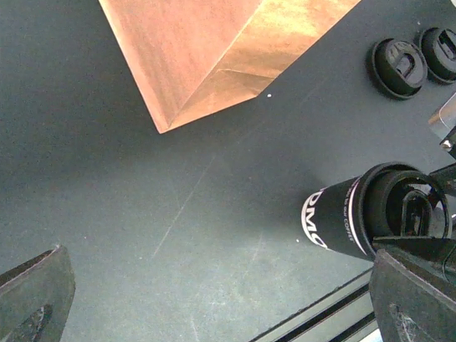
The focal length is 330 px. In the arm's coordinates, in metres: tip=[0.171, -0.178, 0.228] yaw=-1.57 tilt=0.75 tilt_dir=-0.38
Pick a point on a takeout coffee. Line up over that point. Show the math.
Takeout coffee: at (346, 219)
Going straight down, the gripper lands at: (144, 246)
Offset right in the image ≈ 0.152 m
Offset up in the image ≈ 0.025 m
Image right, in the arm's axes = (cos(yaw), sin(yaw)) = (cos(-1.57), sin(-1.57)) = (0.001, -1.000)
Image up, in the arm's axes = (-sin(yaw), cos(yaw)) = (1.000, 0.001)
Move = offset right · image right + offset up · image up = 0.152 · (0.001, -1.000) + 0.025 · (1.000, 0.001) = (0.025, -0.152) m
Target = tip + move = (0.171, -0.178) + (0.025, -0.152) = (0.196, -0.330) m
Length of the move = √(0.025² + (-0.152)²) = 0.154 m
Lined up already (within 0.02 m)? 0.154 ≥ 0.02, so no
